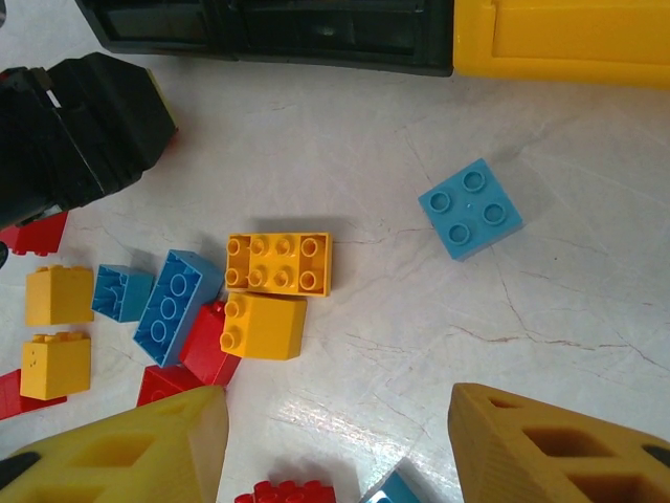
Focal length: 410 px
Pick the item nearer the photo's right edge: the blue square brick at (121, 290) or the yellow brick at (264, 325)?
the yellow brick

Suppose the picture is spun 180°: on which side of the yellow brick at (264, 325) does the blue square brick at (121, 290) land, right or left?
right

